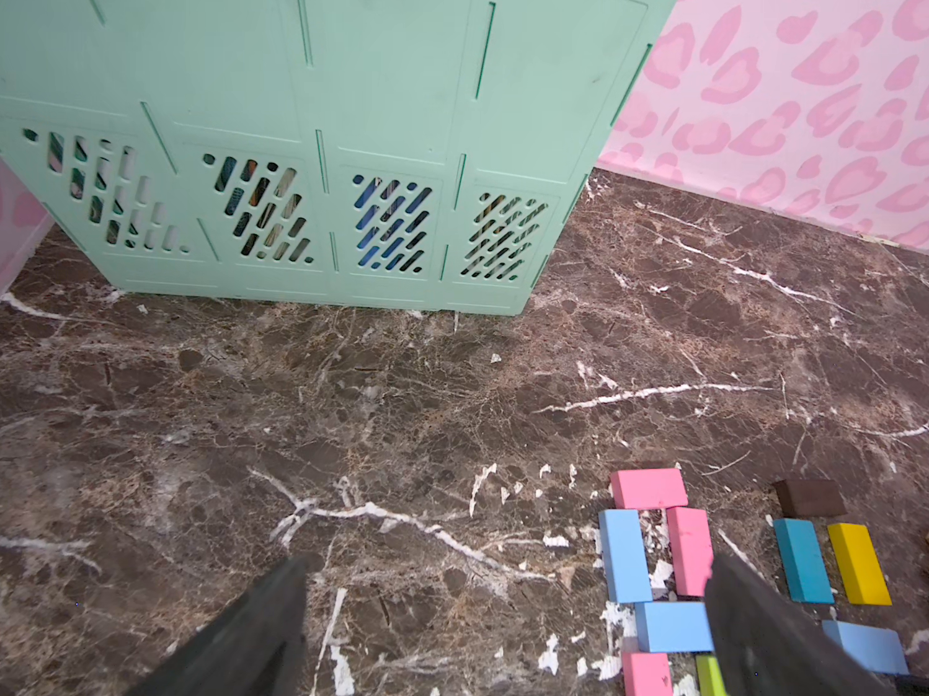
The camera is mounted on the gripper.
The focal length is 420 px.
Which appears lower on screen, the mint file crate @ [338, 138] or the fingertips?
The fingertips.
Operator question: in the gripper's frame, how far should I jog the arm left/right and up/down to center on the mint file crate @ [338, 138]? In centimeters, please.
9.5cm left, 7.8cm up.
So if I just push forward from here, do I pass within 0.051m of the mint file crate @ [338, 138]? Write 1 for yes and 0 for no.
0
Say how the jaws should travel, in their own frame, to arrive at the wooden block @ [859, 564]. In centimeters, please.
30.4cm right, 23.6cm down, 17.8cm forward.
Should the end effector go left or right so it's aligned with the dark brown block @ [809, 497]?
Right.
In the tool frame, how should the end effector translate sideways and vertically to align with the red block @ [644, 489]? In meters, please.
0.111m right, 0.168m down.
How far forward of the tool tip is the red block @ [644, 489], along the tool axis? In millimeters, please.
~193mm.
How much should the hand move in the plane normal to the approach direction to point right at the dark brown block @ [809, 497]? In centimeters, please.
28.0cm right, 20.6cm down.
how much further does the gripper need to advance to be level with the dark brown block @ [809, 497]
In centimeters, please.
~22.2cm.
